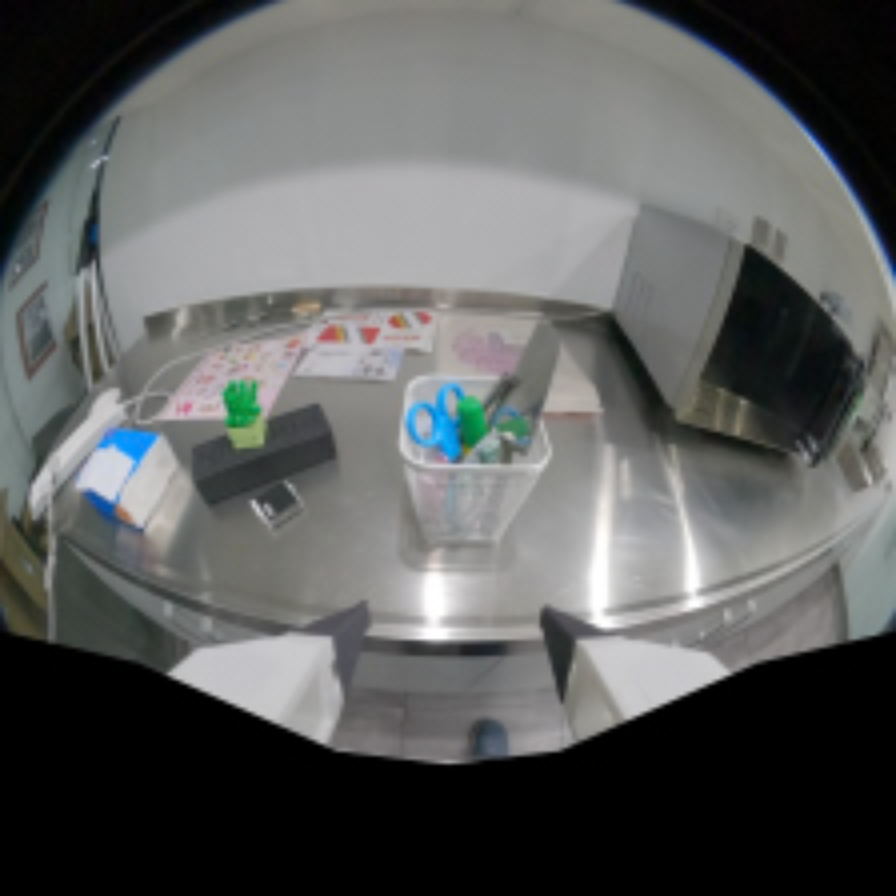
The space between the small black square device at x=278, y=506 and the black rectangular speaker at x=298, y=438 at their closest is 2 cm.
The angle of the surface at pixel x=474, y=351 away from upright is 90 deg.
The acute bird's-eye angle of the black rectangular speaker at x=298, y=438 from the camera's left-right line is 32 deg.
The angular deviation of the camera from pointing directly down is 45 deg.
